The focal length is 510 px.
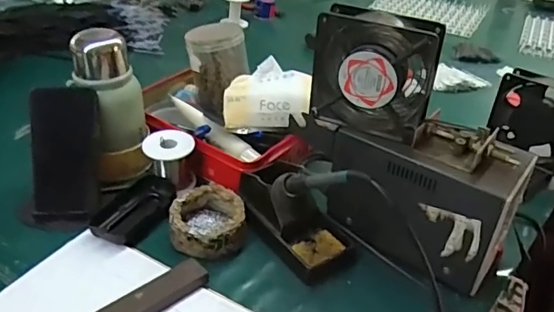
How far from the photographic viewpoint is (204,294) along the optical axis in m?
0.51

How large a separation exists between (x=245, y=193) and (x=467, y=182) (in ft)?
0.84

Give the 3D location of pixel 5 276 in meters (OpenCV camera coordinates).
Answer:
(-0.281, 0.124, 0.525)

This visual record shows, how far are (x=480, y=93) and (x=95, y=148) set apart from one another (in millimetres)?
703

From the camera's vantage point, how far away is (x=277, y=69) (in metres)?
0.68

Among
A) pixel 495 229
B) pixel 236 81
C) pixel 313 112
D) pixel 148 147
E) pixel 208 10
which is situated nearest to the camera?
pixel 495 229

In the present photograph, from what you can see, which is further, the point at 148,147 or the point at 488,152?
the point at 148,147

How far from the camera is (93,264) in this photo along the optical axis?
0.54 meters

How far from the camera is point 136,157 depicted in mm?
681

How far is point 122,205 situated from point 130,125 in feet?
0.34

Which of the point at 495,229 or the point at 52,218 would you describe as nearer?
the point at 495,229

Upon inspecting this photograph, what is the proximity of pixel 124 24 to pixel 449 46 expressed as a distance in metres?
0.71

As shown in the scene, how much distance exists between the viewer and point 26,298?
0.50 metres

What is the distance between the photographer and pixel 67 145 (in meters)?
0.60

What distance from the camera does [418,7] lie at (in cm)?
134.5

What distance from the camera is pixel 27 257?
551 mm

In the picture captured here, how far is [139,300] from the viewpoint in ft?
1.62

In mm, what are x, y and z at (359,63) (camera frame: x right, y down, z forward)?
(83, -92, 507)

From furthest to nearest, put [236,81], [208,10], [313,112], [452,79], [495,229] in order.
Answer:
[208,10], [452,79], [236,81], [313,112], [495,229]

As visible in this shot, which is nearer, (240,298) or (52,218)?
(240,298)

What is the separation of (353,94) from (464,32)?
0.82 meters

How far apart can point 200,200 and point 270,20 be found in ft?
2.36

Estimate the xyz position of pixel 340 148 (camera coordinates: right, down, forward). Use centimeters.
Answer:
(6.9, -0.8, 55.1)
